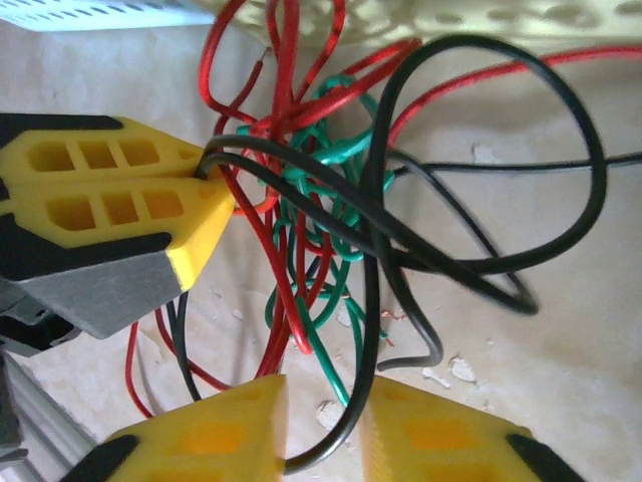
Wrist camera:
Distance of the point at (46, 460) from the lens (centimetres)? approx. 26.9 cm
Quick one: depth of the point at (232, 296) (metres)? approx. 0.186 m
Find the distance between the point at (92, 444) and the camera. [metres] approx. 0.243 m
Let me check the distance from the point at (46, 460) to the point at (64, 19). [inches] approx. 11.2 in
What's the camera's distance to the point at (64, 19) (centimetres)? approx. 22.5 cm
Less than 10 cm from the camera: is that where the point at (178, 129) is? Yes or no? no
